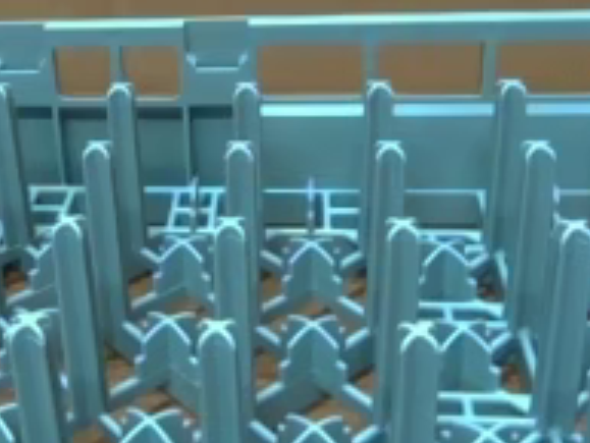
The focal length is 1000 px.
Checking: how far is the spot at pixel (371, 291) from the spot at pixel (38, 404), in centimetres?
roughly 16.1 centimetres
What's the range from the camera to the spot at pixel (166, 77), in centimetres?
roughly 47.3 centimetres
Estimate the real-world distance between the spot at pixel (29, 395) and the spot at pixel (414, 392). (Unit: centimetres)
roughly 10.7 centimetres
